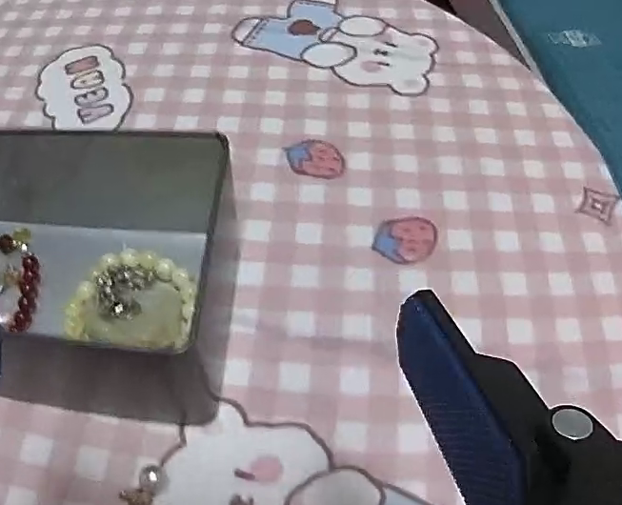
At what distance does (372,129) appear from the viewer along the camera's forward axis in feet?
1.06

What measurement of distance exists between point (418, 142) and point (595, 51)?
72.3 centimetres

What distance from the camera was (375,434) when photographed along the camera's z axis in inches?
8.86

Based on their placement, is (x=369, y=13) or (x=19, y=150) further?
(x=369, y=13)

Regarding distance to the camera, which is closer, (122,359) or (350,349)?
(122,359)

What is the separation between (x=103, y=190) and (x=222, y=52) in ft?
0.51

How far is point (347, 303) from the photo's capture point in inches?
10.23

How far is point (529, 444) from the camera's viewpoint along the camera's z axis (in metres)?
0.08

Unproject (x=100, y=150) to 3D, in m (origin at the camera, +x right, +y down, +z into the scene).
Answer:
(-0.086, -0.041, 0.230)

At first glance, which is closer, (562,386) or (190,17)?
(562,386)

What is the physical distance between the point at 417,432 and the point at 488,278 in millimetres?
81

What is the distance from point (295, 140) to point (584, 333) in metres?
0.18

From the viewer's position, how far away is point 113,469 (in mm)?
211

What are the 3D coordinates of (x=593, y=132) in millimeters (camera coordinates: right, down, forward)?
(398, -146, 741)

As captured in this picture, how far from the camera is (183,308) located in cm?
24.5

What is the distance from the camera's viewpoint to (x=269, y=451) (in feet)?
0.72

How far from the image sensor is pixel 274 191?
29.6 cm

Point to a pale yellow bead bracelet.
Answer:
(133, 301)

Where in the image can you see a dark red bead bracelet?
[18, 276]
